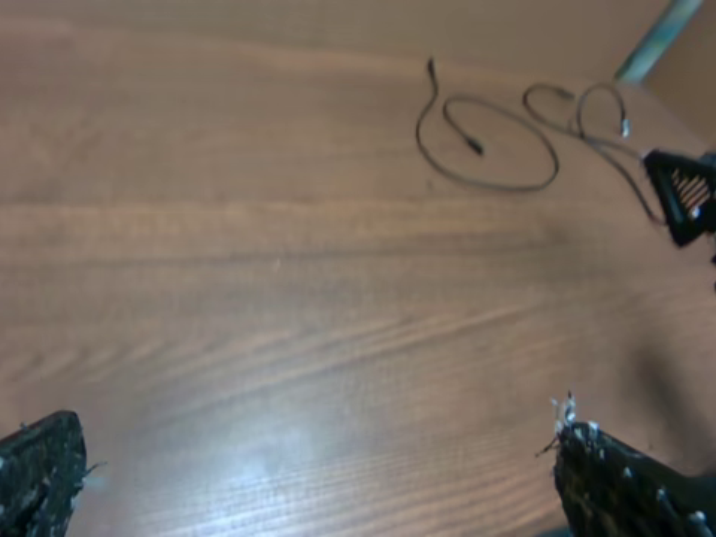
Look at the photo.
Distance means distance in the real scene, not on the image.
Prompt: Based on this photo, what's the distance between the spot at pixel (x=679, y=449) and the spot at pixel (x=428, y=64)?
Response: About 68 centimeters

Prompt: How far does the spot at pixel (x=428, y=64) lie from the point of view of this shot?
Response: About 86 centimeters

Prompt: the depth at the spot at pixel (x=206, y=239)?
Response: About 47 centimeters

Prompt: If I'm looking through this camera, how far away is the spot at pixel (x=227, y=318)?
Response: About 42 centimeters

